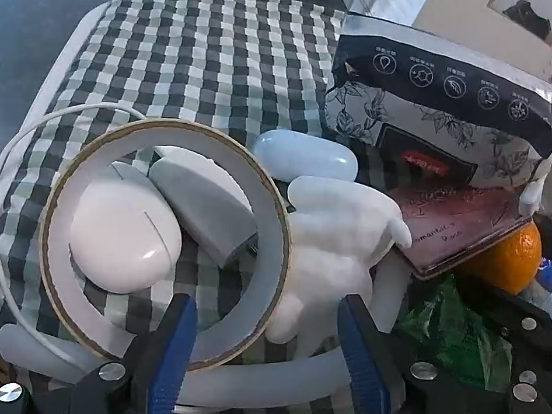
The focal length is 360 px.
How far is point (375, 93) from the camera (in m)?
0.14
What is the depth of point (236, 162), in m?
0.12
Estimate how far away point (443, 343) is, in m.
0.14
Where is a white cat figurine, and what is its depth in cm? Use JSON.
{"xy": [342, 225], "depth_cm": 12.8}
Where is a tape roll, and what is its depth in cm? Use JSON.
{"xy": [232, 336], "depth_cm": 11.5}
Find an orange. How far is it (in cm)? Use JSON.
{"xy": [507, 264], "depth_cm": 14.1}
